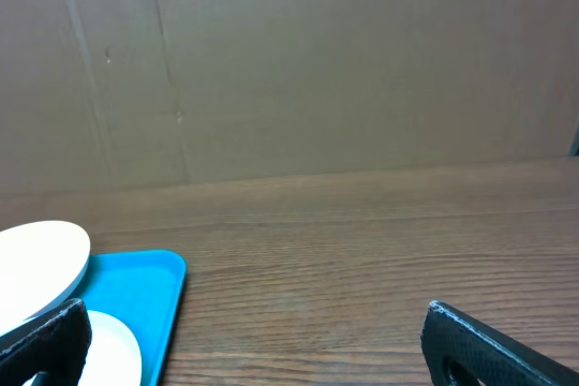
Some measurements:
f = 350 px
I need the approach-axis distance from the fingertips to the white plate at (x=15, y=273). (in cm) 26.0 cm
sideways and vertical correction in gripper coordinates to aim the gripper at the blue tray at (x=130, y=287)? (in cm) left: 14.1 cm / down: 19.0 cm
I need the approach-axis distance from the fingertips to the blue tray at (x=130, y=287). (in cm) 23.8 cm
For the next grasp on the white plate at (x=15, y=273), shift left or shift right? left
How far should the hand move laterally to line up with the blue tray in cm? left: 14.1 cm
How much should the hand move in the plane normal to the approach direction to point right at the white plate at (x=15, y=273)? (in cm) left: 28.7 cm / down: 18.9 cm
